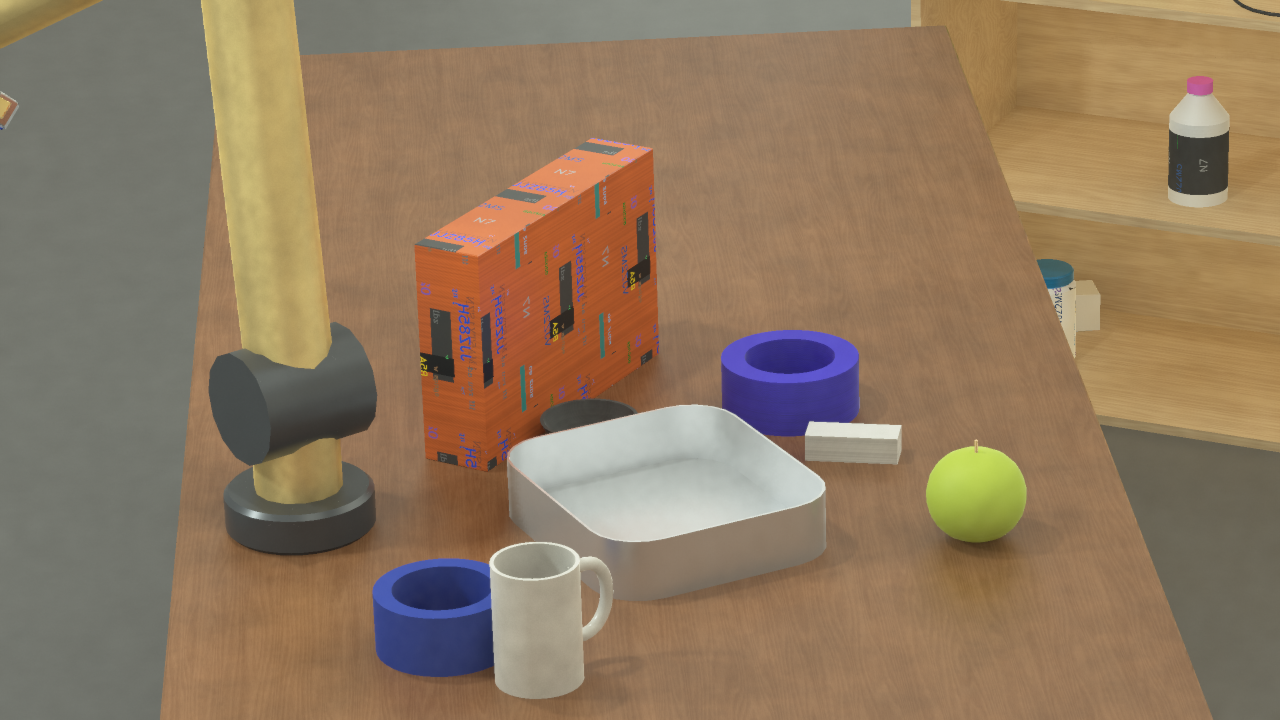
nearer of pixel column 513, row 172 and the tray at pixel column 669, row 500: the tray at pixel column 669, row 500
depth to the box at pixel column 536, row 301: 3.6 meters
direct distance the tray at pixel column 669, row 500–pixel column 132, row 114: 2.9 meters
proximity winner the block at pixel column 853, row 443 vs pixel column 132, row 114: the block at pixel column 853, row 443
